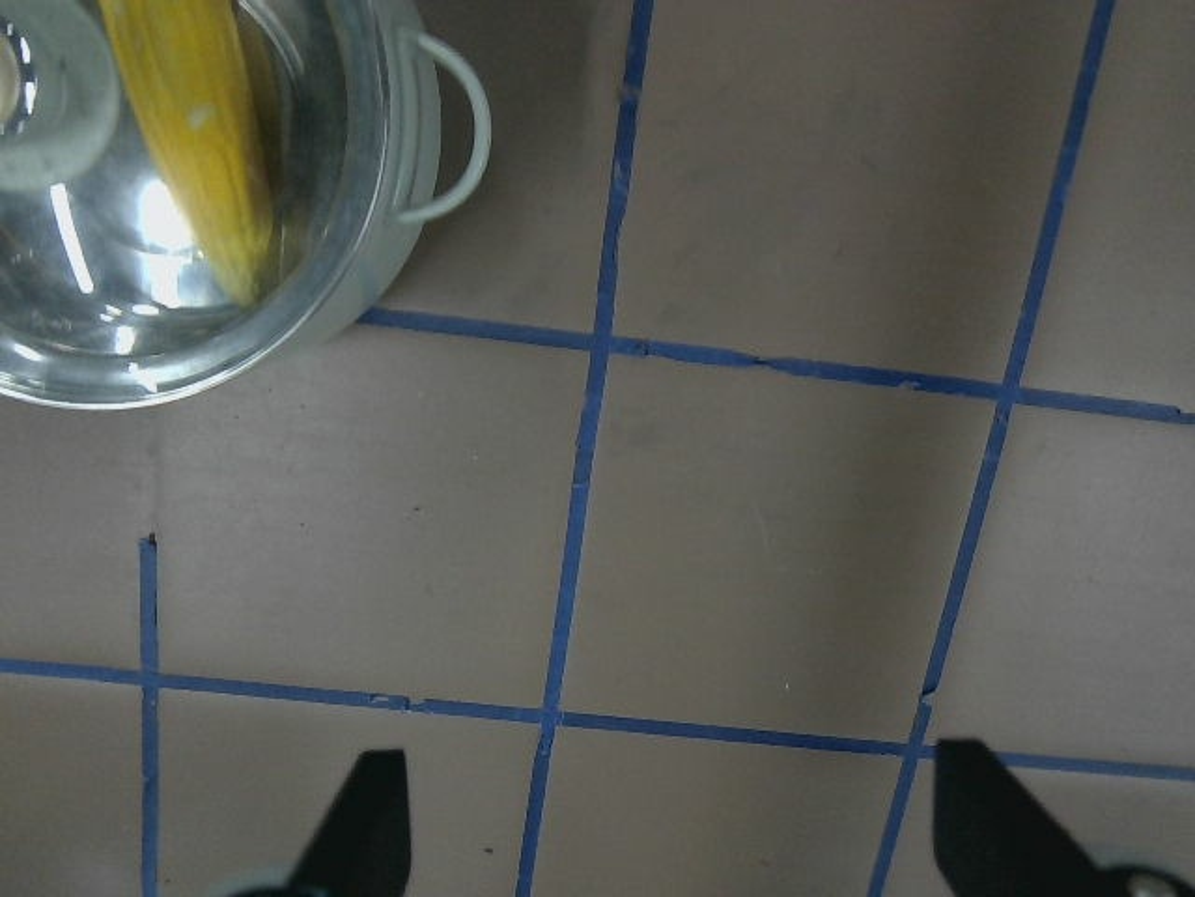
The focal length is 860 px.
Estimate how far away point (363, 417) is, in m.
0.486
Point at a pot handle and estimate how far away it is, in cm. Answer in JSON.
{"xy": [445, 56], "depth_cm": 32.6}
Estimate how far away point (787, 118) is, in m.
0.452
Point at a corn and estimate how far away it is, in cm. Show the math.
Location: (180, 56)
Opposite edges: (152, 158), (258, 134)
Size in the image = sqrt((258 - 152)^2 + (158 - 134)^2) = 109 px
Real size ≈ 4.4 cm
Depth = focal length * real size / size in the image = 860 * 4.4 / 109 = 34.7 cm
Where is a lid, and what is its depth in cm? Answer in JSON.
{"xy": [193, 144], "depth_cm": 35.9}
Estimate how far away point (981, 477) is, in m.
0.510
